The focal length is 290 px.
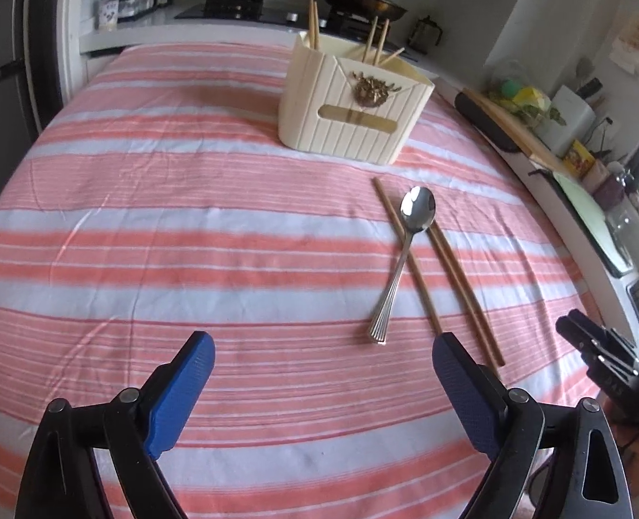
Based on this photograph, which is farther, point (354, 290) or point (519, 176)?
point (519, 176)

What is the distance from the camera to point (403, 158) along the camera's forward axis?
391 millimetres

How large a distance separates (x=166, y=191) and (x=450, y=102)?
778 mm

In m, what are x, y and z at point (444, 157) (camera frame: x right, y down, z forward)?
(0.210, -0.171, 0.435)

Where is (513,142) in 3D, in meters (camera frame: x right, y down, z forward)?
(0.433, -0.260, 0.502)

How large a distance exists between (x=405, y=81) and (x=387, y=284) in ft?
0.711

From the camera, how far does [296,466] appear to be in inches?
5.63

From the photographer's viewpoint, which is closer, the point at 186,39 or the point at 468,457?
the point at 468,457

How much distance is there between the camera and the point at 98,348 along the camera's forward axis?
0.477ft

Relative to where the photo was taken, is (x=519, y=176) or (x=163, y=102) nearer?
(x=163, y=102)

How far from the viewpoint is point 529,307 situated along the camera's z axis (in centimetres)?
28.8

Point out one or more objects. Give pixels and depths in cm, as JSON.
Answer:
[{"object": "cream holder", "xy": [353, 109], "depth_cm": 28.8}, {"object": "spoon", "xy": [402, 259], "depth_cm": 26.4}, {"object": "chopsticks", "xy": [458, 287], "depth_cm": 26.8}, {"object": "striped tablecloth", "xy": [184, 208], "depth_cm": 23.2}]

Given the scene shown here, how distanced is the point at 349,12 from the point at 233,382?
3.398 feet

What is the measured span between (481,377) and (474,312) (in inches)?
7.98

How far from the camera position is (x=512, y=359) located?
0.234 meters

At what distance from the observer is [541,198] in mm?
455

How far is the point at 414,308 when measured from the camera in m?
0.240

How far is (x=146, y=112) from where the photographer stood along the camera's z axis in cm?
29.7
